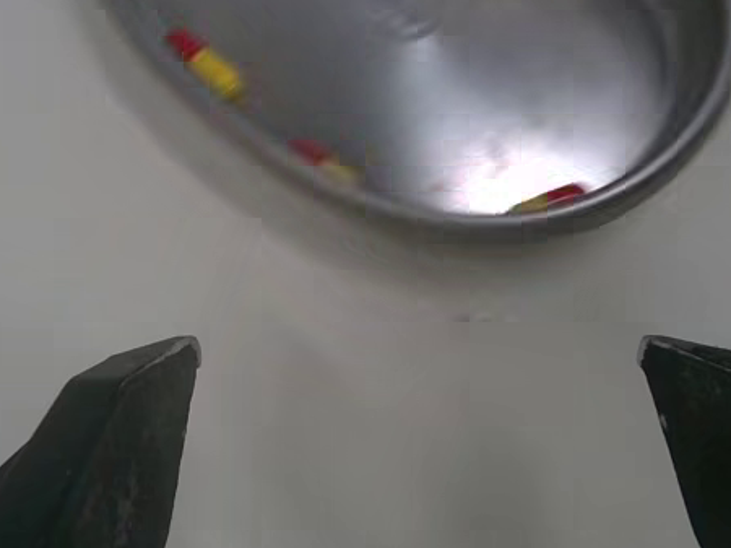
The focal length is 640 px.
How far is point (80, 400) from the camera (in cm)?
6.9
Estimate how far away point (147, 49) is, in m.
0.14
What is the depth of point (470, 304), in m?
0.15
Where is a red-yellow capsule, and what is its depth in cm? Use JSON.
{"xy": [220, 67], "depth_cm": 15.8}
